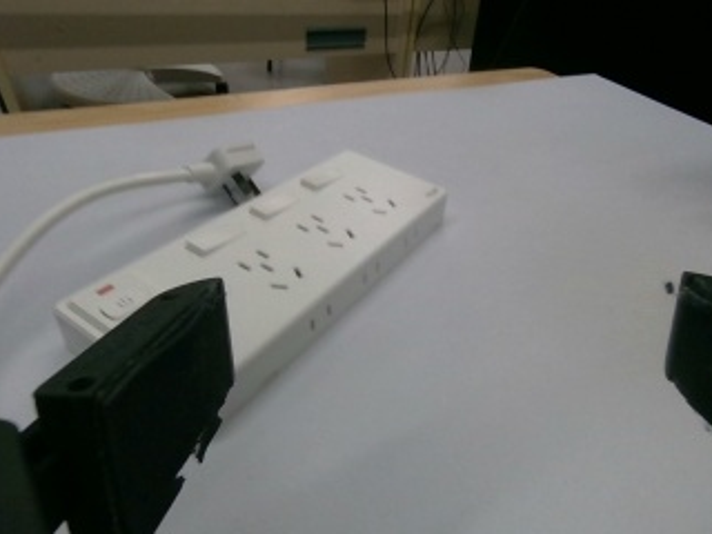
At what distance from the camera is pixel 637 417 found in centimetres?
21.6

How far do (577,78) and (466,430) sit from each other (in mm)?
601

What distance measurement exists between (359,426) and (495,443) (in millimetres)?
59

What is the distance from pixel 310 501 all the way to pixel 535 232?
0.24 metres

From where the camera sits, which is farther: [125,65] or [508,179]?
[125,65]

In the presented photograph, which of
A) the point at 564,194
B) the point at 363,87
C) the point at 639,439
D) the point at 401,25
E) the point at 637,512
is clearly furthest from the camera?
the point at 401,25

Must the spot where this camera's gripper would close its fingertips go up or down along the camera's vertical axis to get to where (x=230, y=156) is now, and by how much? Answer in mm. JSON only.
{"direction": "up", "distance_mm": 77}

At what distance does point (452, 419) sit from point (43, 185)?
0.30 metres

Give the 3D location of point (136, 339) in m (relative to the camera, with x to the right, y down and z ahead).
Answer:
(-0.031, 0.010, 0.073)

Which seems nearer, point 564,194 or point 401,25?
point 564,194

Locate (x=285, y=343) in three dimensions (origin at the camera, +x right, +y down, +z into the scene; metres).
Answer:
(-0.031, 0.035, 0.222)

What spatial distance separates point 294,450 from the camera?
0.20 m

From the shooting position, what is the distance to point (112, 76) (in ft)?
6.06

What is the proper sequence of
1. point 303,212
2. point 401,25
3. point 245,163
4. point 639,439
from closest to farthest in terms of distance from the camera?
point 639,439 < point 303,212 < point 245,163 < point 401,25

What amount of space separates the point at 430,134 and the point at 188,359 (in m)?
0.41

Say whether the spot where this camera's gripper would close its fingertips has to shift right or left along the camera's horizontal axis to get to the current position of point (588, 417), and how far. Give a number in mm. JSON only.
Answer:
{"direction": "right", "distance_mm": 88}

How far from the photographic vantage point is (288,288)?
0.24 metres

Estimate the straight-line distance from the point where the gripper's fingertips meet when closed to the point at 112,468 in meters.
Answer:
0.07

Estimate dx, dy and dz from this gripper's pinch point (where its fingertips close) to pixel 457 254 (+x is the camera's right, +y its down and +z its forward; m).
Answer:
(0.046, -0.015, 0.195)

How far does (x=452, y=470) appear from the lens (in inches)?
7.57

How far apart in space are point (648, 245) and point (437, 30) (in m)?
1.64

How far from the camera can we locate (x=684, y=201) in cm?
38.9

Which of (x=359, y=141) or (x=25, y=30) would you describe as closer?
(x=359, y=141)

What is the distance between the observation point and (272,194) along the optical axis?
300mm

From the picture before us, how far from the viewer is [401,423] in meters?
0.21

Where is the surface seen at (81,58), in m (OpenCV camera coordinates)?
(-0.717, -0.546, 1.327)

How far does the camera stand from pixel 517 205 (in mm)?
360
